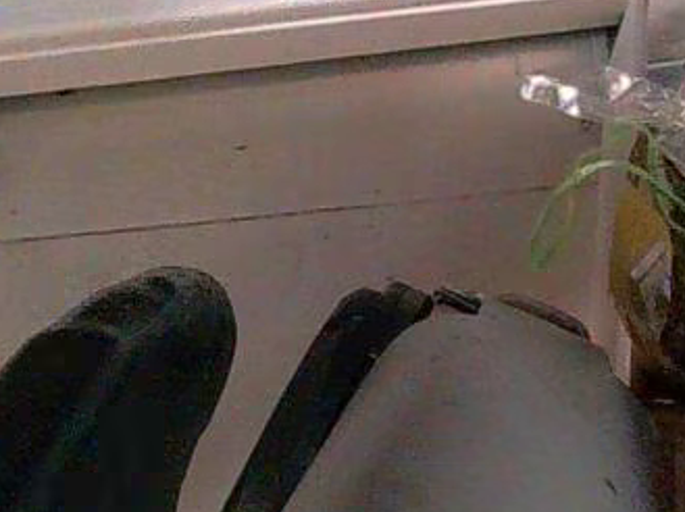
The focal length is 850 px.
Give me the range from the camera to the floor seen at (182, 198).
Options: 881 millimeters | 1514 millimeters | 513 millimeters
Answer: 513 millimeters
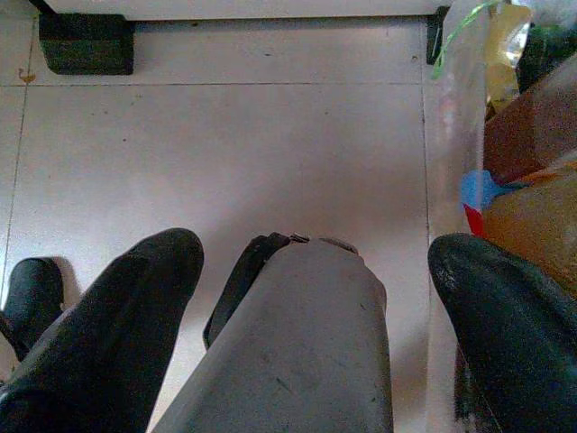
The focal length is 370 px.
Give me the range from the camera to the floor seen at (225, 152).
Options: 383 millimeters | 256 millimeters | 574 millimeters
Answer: 574 millimeters
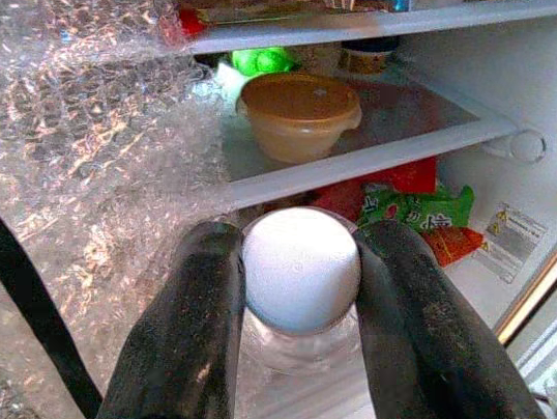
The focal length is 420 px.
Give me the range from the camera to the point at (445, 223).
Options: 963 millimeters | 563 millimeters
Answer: 563 millimeters
